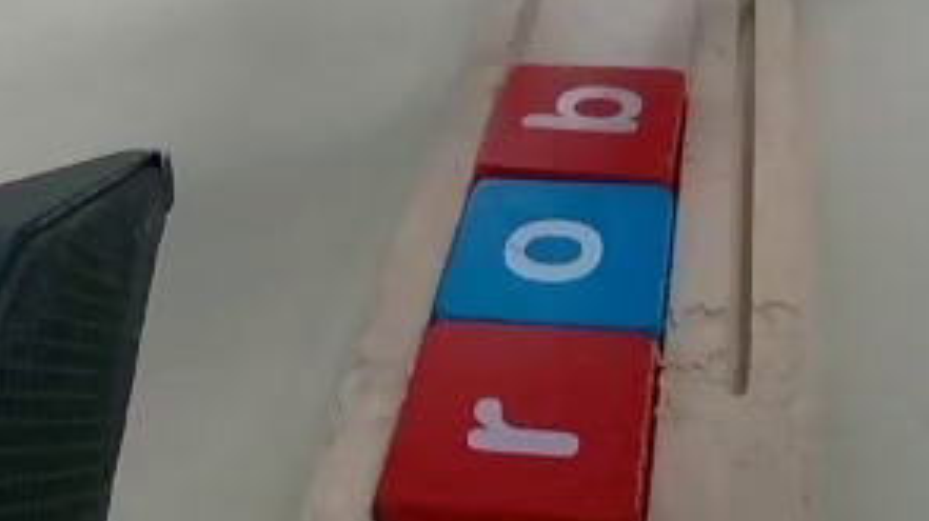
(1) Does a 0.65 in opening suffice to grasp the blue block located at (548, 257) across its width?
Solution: no
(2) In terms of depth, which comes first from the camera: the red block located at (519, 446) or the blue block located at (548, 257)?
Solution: the red block
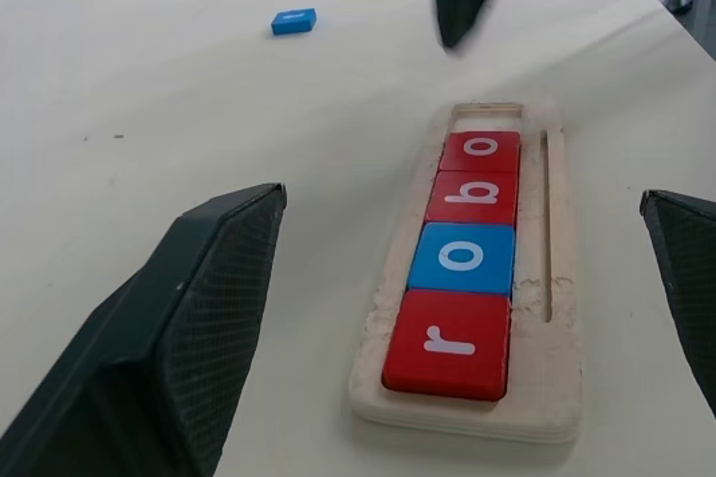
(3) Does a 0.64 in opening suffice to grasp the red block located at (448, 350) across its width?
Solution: no
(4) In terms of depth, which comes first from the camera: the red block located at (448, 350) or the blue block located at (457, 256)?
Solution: the red block
